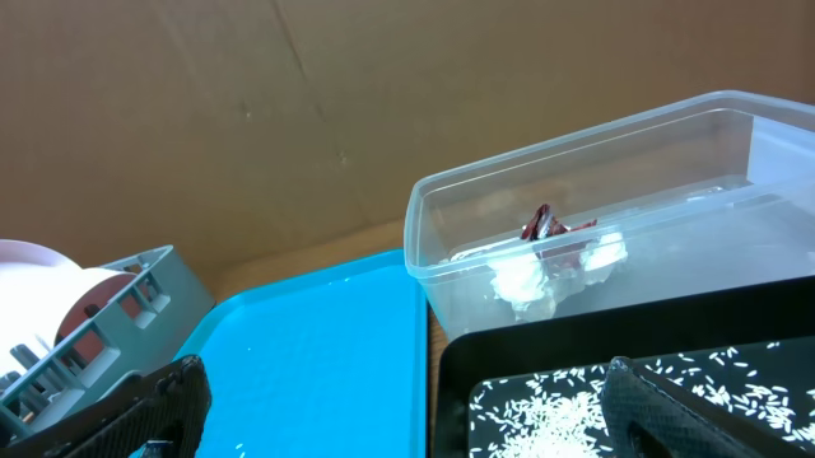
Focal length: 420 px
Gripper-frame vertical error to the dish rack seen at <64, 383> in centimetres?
22.4 centimetres down
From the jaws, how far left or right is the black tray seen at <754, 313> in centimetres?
22.3 centimetres right
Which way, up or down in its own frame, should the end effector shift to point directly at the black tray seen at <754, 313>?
down
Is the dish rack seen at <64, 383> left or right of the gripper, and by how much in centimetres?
32.2 centimetres left
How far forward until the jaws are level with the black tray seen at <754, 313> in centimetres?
approximately 14.5 centimetres
